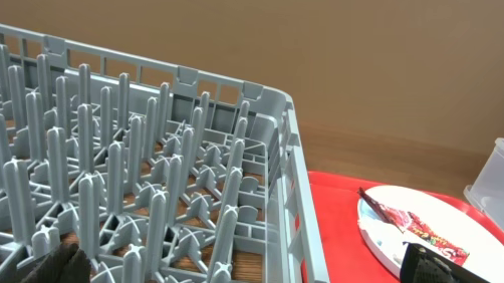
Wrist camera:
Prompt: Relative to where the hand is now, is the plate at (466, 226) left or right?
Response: right

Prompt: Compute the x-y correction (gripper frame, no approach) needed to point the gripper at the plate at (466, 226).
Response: 28.5 cm right, 20.5 cm down

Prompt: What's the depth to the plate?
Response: 41.6 cm

